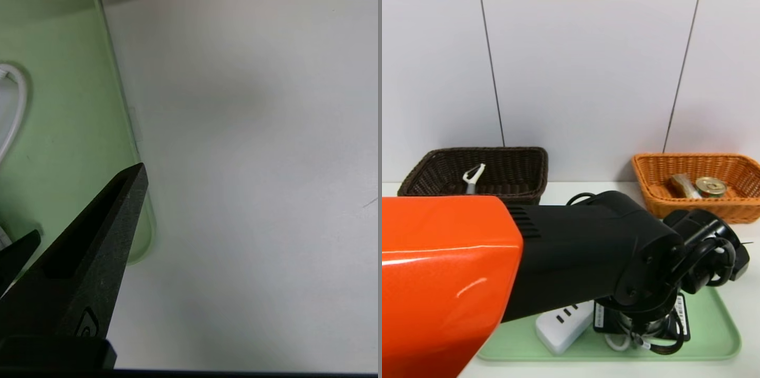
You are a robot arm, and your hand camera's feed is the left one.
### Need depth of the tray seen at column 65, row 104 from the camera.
330 millimeters, roughly.

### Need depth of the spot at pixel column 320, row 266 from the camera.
301 millimeters, roughly.

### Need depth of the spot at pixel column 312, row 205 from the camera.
293 millimeters, roughly.

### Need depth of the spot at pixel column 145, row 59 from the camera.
307 millimeters, roughly.

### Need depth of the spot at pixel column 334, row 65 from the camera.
268 millimeters, roughly.

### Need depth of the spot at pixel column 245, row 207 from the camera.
309 millimeters, roughly.

